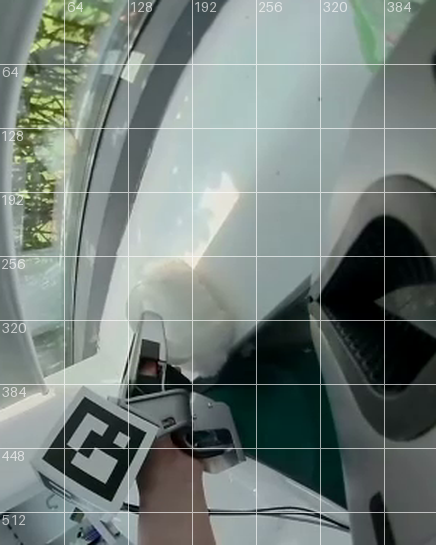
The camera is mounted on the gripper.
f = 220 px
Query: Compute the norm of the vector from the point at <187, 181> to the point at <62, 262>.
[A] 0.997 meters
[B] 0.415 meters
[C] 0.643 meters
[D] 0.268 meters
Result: B
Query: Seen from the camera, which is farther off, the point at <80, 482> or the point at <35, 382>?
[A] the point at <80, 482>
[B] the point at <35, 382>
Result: B
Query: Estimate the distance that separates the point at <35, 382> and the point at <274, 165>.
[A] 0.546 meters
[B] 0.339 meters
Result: A
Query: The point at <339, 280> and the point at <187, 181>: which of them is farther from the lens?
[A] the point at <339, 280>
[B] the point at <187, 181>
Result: B
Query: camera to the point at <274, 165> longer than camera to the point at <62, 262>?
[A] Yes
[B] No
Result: B
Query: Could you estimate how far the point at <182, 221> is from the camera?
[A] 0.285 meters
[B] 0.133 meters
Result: A
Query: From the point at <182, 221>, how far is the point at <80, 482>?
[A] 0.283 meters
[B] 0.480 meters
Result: A
